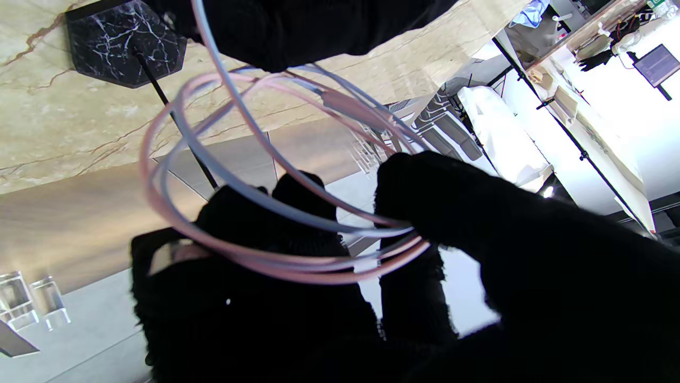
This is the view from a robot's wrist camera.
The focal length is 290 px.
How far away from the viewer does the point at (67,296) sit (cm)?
approx. 36.6cm

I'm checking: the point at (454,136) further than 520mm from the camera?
yes

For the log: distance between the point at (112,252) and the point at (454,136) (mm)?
approx. 1127mm

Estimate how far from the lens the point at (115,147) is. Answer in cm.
approx. 37.3cm

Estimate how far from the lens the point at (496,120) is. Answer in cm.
approx. 436.1cm

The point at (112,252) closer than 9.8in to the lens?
no

